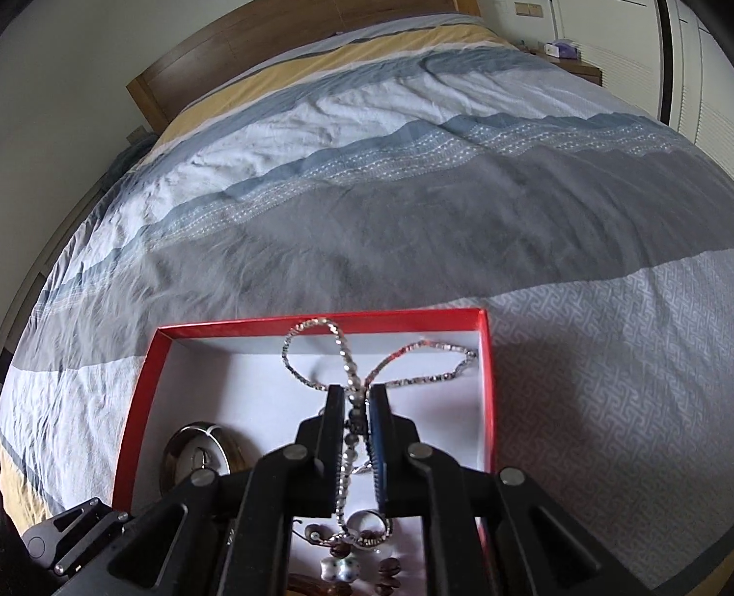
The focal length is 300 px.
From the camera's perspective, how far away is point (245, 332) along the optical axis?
15.4 cm

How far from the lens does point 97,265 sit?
1.426 ft

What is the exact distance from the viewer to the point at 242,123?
0.63 meters

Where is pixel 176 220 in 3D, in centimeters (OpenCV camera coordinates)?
(-26.9, -11.4, 35.8)

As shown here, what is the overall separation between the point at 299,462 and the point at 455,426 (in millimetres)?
77

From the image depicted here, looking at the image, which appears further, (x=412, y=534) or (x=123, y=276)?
(x=123, y=276)

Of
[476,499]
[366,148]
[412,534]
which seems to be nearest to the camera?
[476,499]

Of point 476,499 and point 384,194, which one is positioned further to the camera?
point 384,194

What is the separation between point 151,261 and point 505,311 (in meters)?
0.38

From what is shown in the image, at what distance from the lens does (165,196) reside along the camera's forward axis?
0.47m

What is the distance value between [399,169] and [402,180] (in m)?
0.02

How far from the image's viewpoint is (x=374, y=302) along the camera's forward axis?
0.568ft

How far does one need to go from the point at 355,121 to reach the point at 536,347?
1.282ft

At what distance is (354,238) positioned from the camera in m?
0.22

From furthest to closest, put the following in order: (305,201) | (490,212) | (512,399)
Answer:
(305,201), (490,212), (512,399)

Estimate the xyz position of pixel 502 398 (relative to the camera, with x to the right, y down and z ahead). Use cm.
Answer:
(6.2, 4.5, 12.2)

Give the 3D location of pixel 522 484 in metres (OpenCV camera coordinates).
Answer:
(0.042, 0.048, 0.060)

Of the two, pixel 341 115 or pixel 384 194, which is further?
pixel 341 115

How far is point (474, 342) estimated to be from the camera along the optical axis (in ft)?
0.42

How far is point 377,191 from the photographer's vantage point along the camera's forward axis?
248mm

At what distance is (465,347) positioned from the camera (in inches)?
5.19

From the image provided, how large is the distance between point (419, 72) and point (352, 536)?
74.6cm

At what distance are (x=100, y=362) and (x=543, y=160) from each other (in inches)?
19.41
